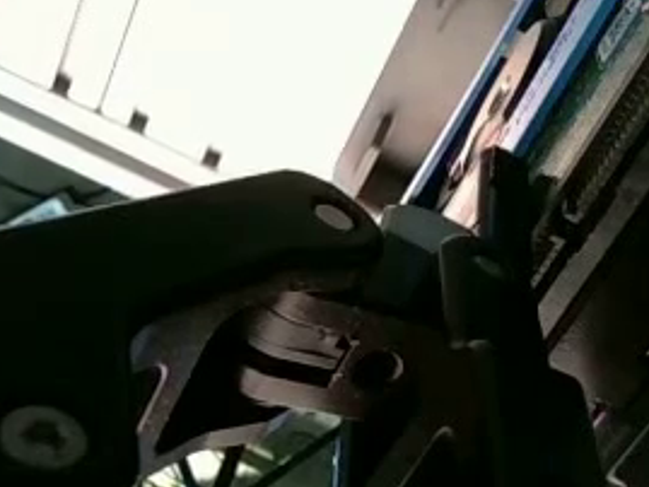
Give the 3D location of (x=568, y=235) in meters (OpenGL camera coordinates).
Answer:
(0.034, 0.001, -0.131)

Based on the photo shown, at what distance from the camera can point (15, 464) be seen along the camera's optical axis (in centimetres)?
7.2

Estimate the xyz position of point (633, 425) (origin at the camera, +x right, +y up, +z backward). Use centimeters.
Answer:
(4.3, -2.6, -12.9)

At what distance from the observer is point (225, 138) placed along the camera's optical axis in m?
0.51

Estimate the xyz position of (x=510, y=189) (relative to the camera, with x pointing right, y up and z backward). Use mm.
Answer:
(27, 8, -140)

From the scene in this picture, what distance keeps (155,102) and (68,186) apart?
1.05m

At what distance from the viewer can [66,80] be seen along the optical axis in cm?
51.1

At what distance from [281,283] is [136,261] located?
0.02 meters

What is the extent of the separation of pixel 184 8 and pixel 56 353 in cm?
41.8

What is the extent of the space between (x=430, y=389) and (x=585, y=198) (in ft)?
0.15

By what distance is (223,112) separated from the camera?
0.50 metres

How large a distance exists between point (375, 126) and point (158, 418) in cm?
39.3

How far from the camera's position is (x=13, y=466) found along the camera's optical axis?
71 mm

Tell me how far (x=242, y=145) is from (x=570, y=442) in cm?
42.8

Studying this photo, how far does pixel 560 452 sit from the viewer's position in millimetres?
86

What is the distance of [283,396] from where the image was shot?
0.357 ft

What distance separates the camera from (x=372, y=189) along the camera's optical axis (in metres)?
0.49

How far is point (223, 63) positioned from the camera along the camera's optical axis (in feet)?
1.60
